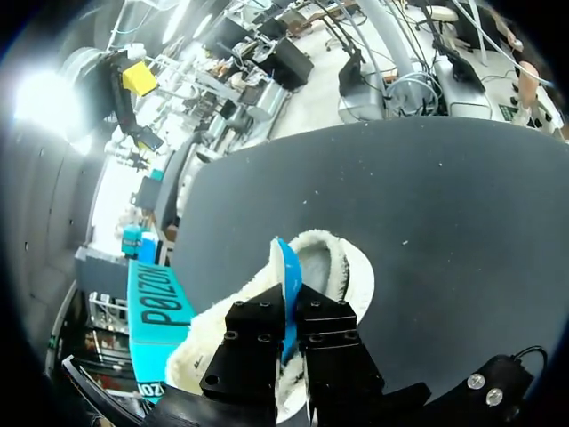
The shoe located at (338, 261) further away than the teal shoebox located at (156, 311)? Write 1 for yes and 0 for no. Answer: 0
The spot at pixel (143, 274) further away than the spot at pixel (128, 201)? Write 1 for yes and 0 for no. Answer: 0
The spot at pixel (308, 66) further away than the spot at pixel (197, 103)? Write 1 for yes and 0 for no. Answer: 0
The spot at pixel (340, 108) further away than the spot at pixel (417, 351)? Write 1 for yes and 0 for no. Answer: 1
